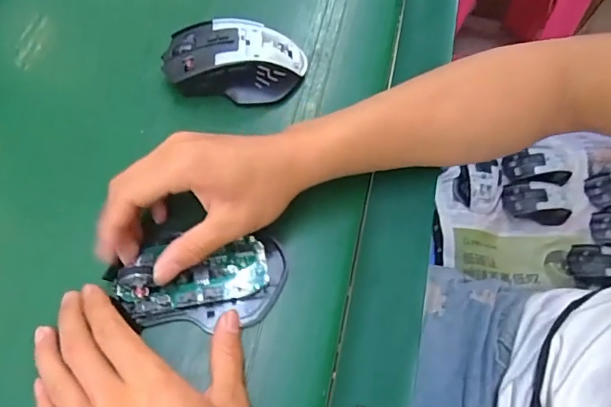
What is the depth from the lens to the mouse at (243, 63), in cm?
40.1
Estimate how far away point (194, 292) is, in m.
0.304
